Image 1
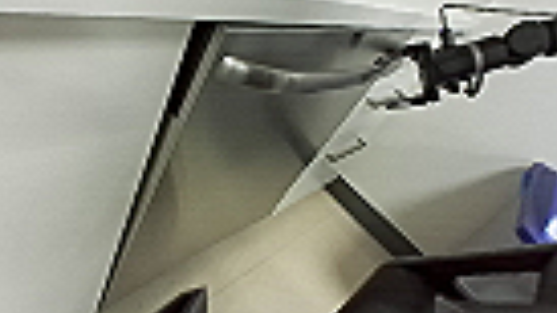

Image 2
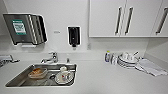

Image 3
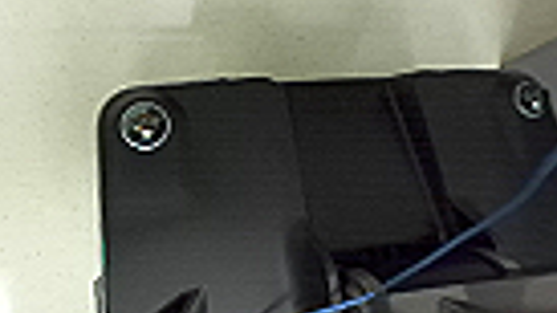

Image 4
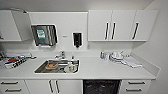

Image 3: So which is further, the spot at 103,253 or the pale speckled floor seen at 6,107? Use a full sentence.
Of the spot at 103,253 and the pale speckled floor seen at 6,107, the one farther from the camera is the pale speckled floor seen at 6,107.
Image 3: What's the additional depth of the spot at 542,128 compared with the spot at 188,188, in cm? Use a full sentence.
The offset in depth of the spot at 542,128 relative to the spot at 188,188 is 14.5cm.
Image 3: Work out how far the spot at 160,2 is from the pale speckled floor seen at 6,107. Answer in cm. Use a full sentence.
The vector from the spot at 160,2 to the pale speckled floor seen at 6,107 has a length of 35.0cm.
